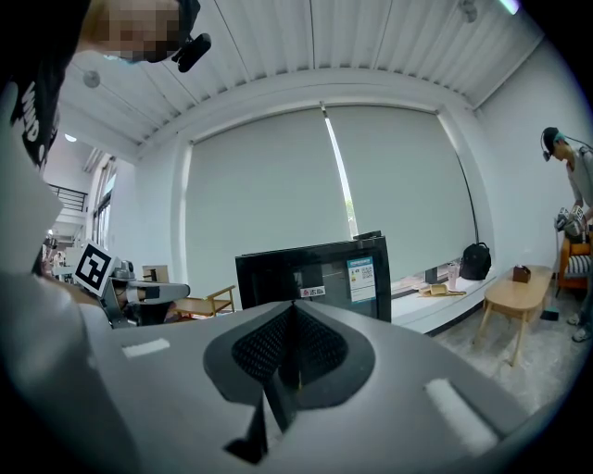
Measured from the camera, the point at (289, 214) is 48.0 in away.
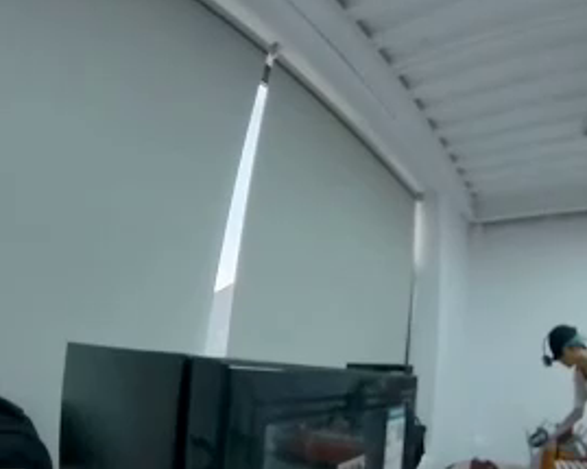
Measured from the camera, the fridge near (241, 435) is 7.2 in away.
